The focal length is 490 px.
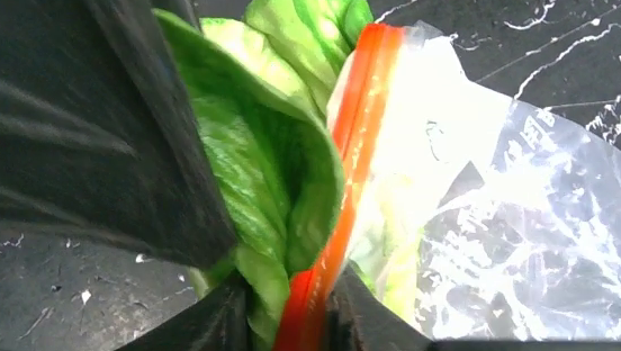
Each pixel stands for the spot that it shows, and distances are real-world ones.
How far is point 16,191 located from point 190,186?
0.03m

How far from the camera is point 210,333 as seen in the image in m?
0.09

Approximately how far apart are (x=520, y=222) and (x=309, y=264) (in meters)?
0.18

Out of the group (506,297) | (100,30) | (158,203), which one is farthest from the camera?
(506,297)

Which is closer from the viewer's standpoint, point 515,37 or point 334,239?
point 334,239

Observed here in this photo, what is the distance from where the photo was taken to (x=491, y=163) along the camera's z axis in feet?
0.84

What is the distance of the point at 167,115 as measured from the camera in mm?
80

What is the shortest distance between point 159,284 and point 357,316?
0.494 feet

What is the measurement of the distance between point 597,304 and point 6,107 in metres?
0.27

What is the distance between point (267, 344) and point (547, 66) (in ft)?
0.78

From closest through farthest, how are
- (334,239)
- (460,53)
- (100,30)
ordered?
(100,30) → (334,239) → (460,53)

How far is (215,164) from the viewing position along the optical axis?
109mm

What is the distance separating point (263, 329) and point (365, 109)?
0.198ft

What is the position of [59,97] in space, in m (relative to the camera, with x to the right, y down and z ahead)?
(-0.039, -0.012, 0.077)

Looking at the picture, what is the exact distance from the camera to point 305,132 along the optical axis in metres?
0.11

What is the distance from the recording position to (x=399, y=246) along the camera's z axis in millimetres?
135

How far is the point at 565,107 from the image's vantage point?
27.3 cm

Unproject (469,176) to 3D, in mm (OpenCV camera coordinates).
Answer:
(82, 1, 250)

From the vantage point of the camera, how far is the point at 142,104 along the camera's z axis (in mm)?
79

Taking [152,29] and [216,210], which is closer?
[152,29]

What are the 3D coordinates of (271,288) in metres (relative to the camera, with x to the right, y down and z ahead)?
(-0.009, 0.027, 0.114)

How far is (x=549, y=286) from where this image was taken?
24.7 cm

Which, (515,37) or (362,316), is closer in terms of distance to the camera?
(362,316)
